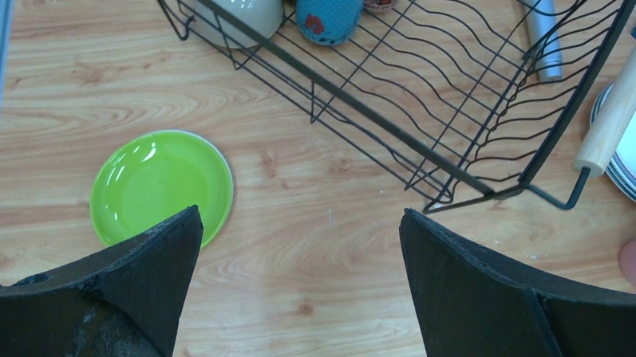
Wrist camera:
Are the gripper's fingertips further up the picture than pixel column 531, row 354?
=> Yes.
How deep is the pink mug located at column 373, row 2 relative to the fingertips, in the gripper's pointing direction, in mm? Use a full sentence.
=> The approach-axis offset between the TCP and the pink mug located at column 373, row 2 is 378 millimetres.
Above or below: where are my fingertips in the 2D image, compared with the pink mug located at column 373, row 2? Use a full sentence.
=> In the 2D image, the fingertips are below the pink mug located at column 373, row 2.
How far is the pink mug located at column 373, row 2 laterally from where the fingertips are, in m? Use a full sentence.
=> The off-center distance of the pink mug located at column 373, row 2 from the gripper centerline is 0.091 metres right.
